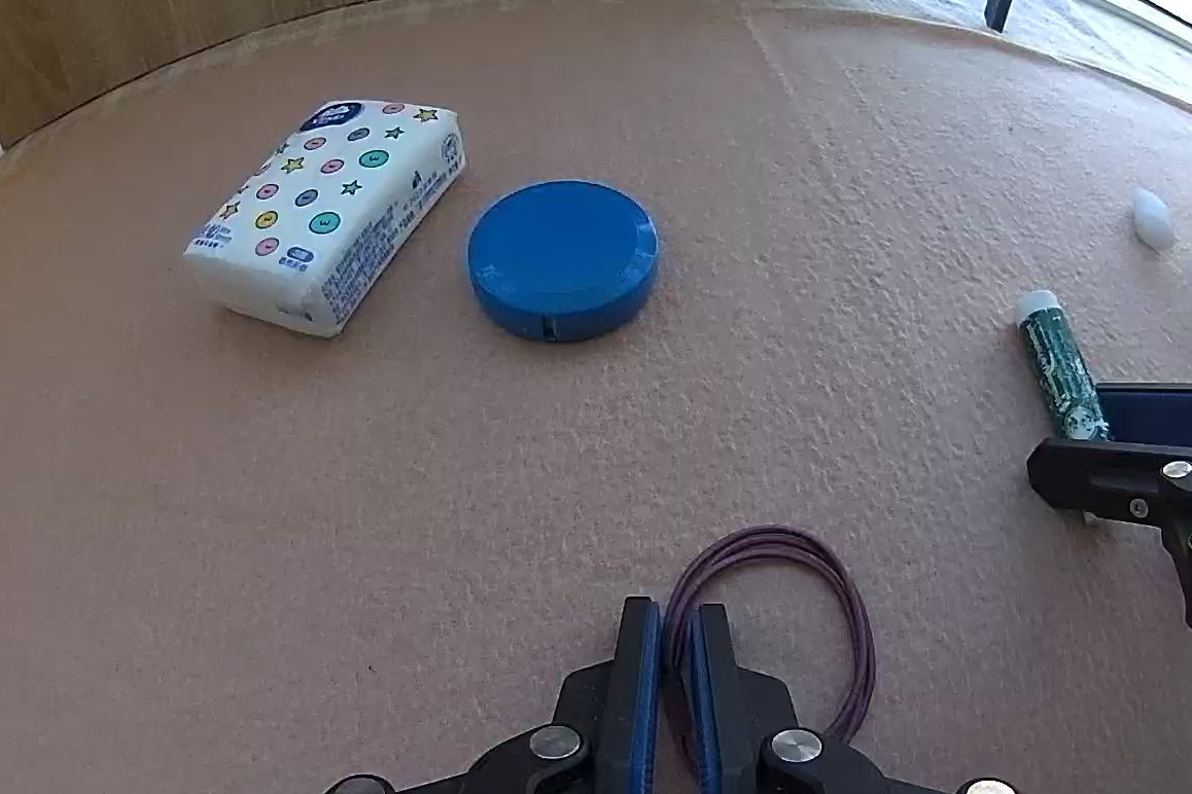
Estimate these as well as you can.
Looking at the blue round lid, how wide is it?
(a) 2.3 centimetres
(b) 1.6 centimetres
(c) 4.8 centimetres
(d) 3.3 centimetres
Answer: (c)
